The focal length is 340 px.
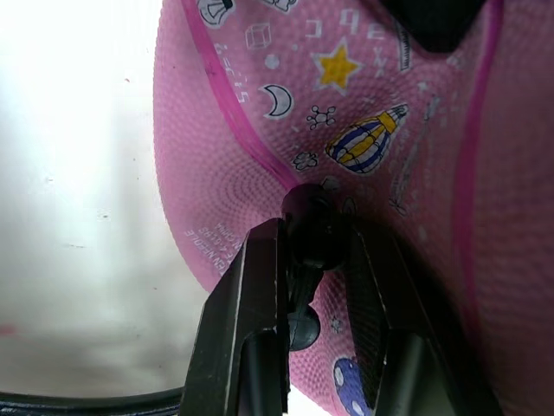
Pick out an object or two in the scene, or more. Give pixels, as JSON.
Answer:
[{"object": "needle", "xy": [312, 226]}]

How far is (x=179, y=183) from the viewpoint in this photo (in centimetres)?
10.4

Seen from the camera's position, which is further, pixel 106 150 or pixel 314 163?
pixel 106 150

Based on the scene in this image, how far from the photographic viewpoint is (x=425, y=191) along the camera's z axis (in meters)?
0.069

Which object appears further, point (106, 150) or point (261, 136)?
point (106, 150)

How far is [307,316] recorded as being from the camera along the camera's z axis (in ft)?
0.315

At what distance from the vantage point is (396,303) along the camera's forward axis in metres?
0.061

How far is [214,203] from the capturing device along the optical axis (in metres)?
0.104

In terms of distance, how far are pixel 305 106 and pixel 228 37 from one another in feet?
0.069

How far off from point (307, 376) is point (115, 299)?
0.079 m

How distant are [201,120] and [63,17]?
70mm

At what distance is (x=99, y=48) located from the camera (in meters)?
0.114

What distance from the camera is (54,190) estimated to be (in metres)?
0.116

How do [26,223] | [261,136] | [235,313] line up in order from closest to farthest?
1. [235,313]
2. [261,136]
3. [26,223]

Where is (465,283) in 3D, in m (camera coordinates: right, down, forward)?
(0.034, 0.014, 0.061)

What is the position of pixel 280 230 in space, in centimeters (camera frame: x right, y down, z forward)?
(0.1, 0.6, 8.3)

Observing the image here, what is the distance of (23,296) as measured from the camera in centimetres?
11.9
